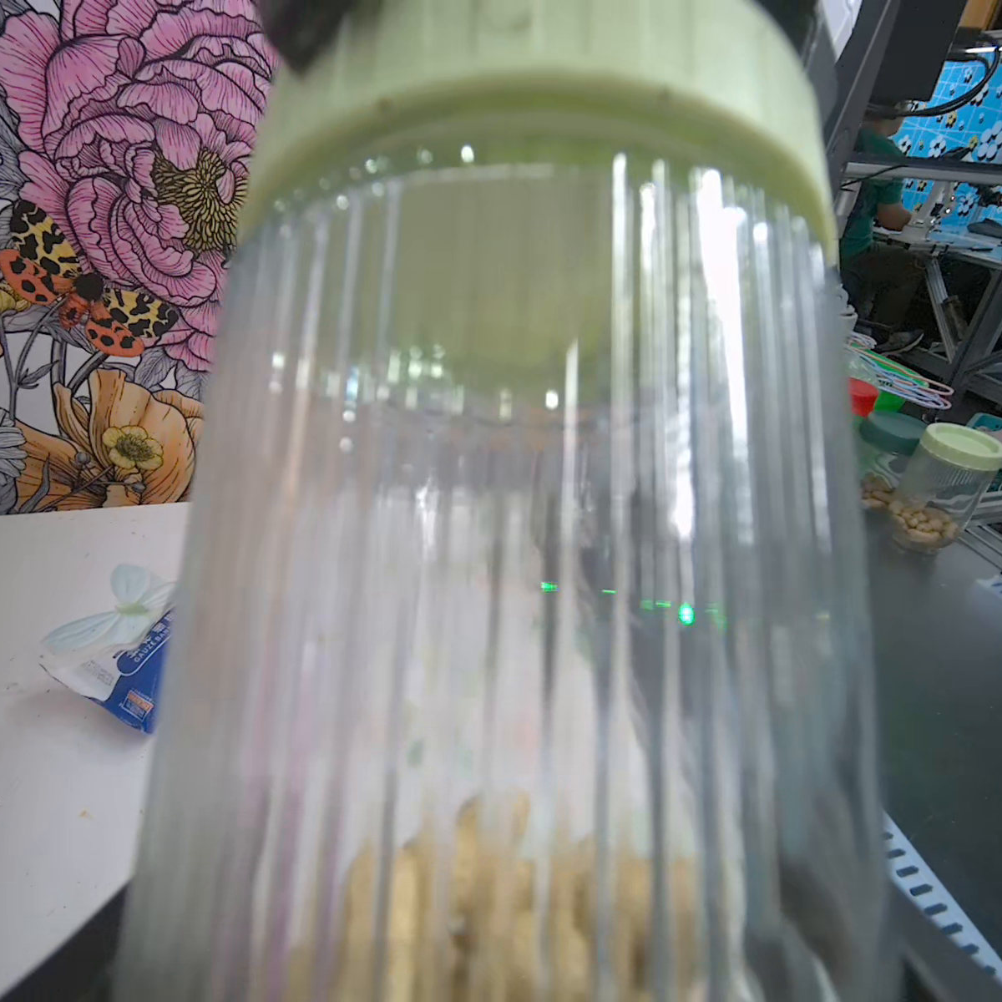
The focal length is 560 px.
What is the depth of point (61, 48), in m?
0.49
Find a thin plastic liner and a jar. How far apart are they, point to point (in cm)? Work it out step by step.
Thin plastic liner: pixel (517, 760), depth ~ 5.3 cm
Jar: pixel (957, 461), depth ~ 59.4 cm
Difference across the image ~ 47.2 cm
Depth difference = 59.4 - 5.3 = 54.1 cm
Total distance = sqrt(difference across the image**2 + depth difference**2) = sqrt(47.2**2 + 54.1**2) = 71.8 cm
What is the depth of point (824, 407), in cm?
6.5
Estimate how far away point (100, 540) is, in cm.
59.9
